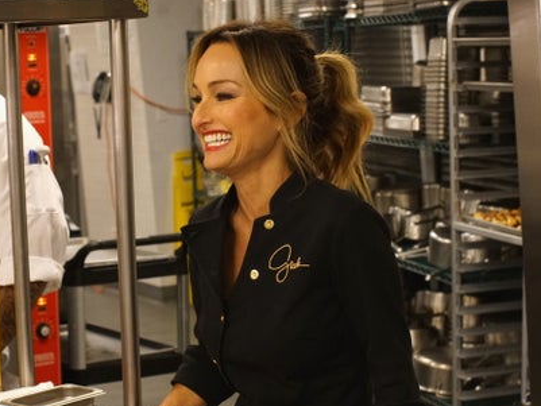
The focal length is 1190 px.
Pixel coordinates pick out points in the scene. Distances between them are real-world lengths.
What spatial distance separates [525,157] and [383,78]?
12.2 ft

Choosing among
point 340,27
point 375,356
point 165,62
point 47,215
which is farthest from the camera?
point 165,62

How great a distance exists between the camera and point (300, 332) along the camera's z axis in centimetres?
221

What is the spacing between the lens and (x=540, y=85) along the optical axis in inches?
154

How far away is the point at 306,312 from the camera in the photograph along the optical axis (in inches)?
87.0

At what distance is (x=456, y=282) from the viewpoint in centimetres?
505

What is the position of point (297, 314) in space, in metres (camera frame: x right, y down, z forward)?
(0.05, 0.21, 2.21)

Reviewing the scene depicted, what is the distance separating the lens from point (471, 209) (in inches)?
198

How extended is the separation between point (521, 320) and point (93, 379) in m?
1.89

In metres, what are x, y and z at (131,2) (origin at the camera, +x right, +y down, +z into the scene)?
(-0.26, -0.37, 2.19)

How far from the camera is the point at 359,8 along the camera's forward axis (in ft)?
19.7

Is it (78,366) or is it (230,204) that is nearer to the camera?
(230,204)

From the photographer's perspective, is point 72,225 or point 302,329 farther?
point 72,225

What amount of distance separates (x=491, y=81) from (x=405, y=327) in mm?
2975

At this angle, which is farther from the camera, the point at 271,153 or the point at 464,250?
the point at 464,250

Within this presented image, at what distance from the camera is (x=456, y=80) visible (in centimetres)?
499

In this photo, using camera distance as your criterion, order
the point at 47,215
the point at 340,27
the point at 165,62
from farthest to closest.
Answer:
the point at 165,62 → the point at 340,27 → the point at 47,215

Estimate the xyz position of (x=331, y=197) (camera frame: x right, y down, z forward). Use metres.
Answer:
(0.11, -0.01, 2.25)

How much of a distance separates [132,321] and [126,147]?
33cm

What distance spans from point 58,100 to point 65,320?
93cm

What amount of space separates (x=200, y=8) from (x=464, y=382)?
5.00m

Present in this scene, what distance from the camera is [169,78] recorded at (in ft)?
30.6

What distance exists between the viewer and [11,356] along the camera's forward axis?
4.12 m
